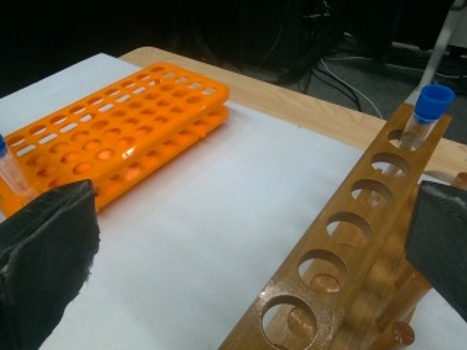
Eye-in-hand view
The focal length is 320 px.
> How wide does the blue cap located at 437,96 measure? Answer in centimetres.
1.5 cm
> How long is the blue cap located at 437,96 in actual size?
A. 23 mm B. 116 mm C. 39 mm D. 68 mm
A
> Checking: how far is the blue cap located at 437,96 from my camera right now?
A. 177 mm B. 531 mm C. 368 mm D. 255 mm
A
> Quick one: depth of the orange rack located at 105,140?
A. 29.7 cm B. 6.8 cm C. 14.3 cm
A
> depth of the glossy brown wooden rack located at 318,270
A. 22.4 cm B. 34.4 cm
A
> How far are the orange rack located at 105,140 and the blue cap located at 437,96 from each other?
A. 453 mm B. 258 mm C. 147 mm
B
